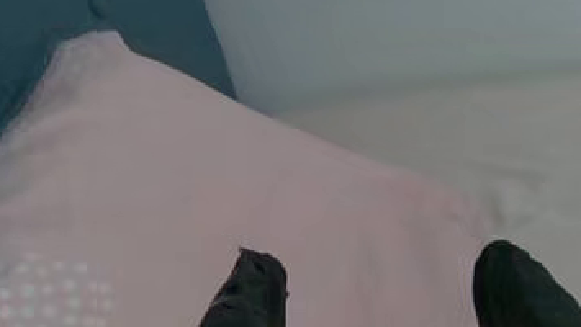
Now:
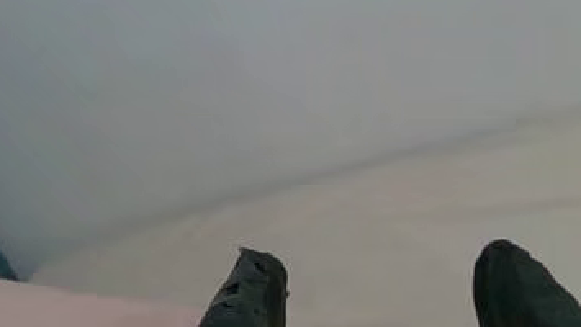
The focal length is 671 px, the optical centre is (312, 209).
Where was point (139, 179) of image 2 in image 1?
[396, 39]
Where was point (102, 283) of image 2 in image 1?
[343, 142]
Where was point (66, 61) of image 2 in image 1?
out of view
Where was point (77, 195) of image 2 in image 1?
[329, 46]
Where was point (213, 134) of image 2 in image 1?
[488, 1]
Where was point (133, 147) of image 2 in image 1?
[397, 3]
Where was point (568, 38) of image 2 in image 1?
out of view
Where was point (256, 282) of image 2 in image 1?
on the gripper
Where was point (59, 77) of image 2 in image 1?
out of view
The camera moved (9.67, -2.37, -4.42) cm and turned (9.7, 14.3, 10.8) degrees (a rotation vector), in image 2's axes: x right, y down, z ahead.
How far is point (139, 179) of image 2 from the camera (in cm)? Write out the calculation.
Match in image 1: (396, 39)
Lens distortion: small
Without the rotation = (396, 39) rotated by (-9.7, -14.3, -10.8) degrees = (206, 159)
Parallax in x = 206 - 139 = 67 px
Pixels from centre = 206 - 312 = -106 px
Depth = (focal length × move right - pixels from centre × move ahead) / parallax = (671 × 9.67 - (-106) × (-4.42)) / 67 = (6488.57 - 468.52) / 67 = 6020.05 / 67 = 89.9 cm
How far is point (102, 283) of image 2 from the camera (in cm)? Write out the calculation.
Match in image 1: (343, 142)
Lens distortion: small
Without the rotation = (343, 142) rotated by (-9.7, -14.3, -10.8) degrees = (172, 267)
Parallax in x = 172 - 102 = 70 px
Pixels from centre = 172 - 312 = -140 px
Depth = (focal length × move right - pixels from centre × move ahead) / parallax = (671 × 9.67 - (-140) × (-4.42)) / 70 = (6488.57 - 618.8) / 70 = 5869.77 / 70 = 83.9 cm
